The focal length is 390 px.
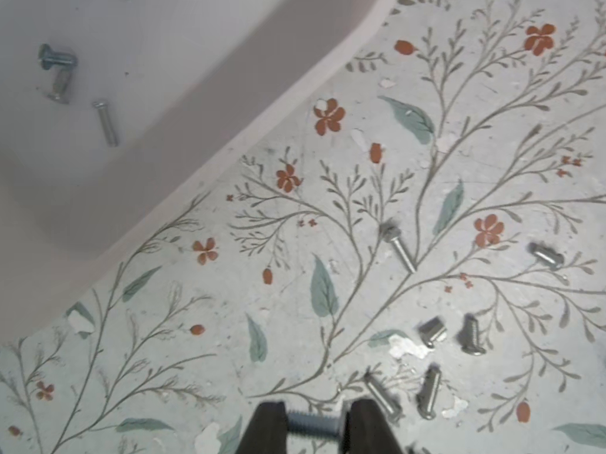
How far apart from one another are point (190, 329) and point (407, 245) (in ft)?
0.407

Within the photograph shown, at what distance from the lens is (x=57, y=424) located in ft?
0.818

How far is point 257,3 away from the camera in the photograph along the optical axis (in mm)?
186

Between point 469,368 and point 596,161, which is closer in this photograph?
point 596,161

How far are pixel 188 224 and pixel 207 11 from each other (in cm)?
10.0

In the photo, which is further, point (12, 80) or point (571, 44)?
point (12, 80)

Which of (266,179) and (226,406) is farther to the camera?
(226,406)

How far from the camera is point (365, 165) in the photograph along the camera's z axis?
0.195 metres

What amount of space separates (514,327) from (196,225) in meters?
0.171

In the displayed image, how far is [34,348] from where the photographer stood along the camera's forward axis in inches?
9.58

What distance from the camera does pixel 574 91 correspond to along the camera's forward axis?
17.3 centimetres

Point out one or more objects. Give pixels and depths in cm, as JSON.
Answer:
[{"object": "vine-printed tabletop", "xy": [582, 398], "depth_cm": 19.8}]

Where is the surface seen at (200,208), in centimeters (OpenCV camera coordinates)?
(-5.3, -1.0, 21.2)

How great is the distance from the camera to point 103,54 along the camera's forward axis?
0.201 metres

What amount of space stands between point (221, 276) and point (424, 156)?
4.74 inches

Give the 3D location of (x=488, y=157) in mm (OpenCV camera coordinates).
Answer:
(90, -32, 184)

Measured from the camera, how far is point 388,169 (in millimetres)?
193

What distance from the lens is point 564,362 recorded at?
196mm
